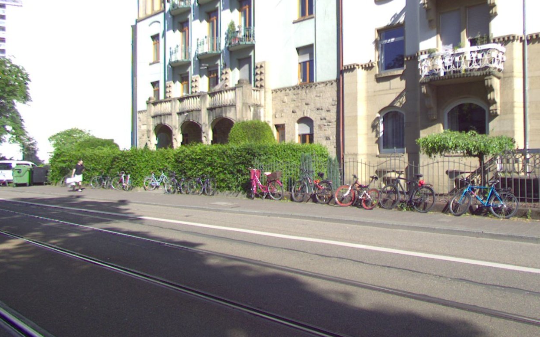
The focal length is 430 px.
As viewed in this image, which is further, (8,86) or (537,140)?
(8,86)

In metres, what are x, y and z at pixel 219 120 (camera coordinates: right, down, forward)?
(-2.77, -2.63, 24.58)

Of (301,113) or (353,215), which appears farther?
(301,113)

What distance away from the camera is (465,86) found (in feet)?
52.4

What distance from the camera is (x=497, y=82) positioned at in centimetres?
1491

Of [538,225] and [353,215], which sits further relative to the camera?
[353,215]

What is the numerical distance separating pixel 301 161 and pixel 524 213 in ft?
27.6

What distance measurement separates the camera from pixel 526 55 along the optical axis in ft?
48.2

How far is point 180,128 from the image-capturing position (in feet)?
89.2

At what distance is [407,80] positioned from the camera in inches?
716

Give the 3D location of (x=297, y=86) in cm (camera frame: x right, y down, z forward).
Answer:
(150, -418, 2263)

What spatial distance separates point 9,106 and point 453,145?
1573 inches

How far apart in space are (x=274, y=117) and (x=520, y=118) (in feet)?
41.8

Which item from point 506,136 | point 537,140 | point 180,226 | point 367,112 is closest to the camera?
point 180,226

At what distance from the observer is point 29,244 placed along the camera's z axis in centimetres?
870

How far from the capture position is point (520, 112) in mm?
14773

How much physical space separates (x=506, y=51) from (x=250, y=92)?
12739 millimetres

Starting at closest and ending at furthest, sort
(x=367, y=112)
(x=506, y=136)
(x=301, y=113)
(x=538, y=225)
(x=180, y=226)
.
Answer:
(x=538, y=225) → (x=180, y=226) → (x=506, y=136) → (x=367, y=112) → (x=301, y=113)

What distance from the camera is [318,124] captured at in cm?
2175

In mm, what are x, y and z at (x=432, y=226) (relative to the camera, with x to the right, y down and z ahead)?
(3515, 1215, 9090)

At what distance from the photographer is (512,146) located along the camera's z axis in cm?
1201

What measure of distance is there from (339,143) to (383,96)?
318cm

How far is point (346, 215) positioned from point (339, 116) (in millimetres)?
10265
